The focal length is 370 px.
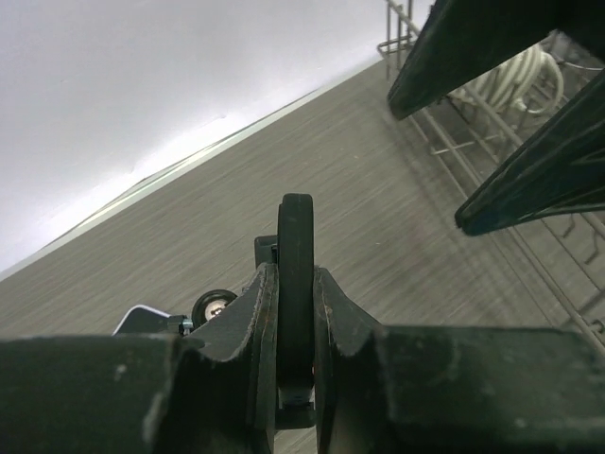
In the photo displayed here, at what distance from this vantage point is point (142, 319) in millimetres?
396

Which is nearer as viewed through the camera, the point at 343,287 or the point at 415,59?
the point at 415,59

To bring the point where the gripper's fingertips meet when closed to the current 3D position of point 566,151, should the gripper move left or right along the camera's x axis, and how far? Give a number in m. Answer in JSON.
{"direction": "right", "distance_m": 0.077}

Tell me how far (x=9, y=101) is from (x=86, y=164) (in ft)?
0.37

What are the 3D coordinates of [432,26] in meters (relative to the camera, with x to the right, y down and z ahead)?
(0.052, -0.082, 0.149)

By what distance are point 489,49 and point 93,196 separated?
0.54m

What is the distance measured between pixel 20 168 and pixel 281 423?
1.642 feet

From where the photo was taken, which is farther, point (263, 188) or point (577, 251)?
point (263, 188)

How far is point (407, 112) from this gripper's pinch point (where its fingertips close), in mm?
96

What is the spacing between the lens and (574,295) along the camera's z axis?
1.102 feet

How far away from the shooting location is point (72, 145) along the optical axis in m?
0.48

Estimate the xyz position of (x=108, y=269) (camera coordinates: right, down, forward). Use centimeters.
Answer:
(-24.3, 5.0, 45.9)

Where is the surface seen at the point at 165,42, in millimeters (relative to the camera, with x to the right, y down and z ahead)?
(-171, -233, 459)

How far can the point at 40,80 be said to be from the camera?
1.356ft

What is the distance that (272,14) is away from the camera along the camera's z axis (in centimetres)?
50.9

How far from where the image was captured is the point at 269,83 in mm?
577

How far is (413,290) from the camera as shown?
36.8cm

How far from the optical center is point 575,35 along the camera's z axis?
15.3 cm

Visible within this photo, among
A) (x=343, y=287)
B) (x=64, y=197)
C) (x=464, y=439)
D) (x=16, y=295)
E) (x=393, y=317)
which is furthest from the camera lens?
(x=64, y=197)

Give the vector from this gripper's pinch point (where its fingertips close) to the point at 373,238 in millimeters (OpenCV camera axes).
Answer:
(81, -8, 262)

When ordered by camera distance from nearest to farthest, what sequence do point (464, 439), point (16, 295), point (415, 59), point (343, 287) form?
1. point (464, 439)
2. point (415, 59)
3. point (343, 287)
4. point (16, 295)

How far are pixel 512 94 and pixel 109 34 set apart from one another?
44.2 cm

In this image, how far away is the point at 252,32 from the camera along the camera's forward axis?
0.51m

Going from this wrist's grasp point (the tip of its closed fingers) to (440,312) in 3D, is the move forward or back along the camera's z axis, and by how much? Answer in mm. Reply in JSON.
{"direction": "forward", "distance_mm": 202}

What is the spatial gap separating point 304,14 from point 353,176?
26.1 centimetres

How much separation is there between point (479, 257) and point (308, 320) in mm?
312

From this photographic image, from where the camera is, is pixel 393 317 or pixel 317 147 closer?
pixel 393 317
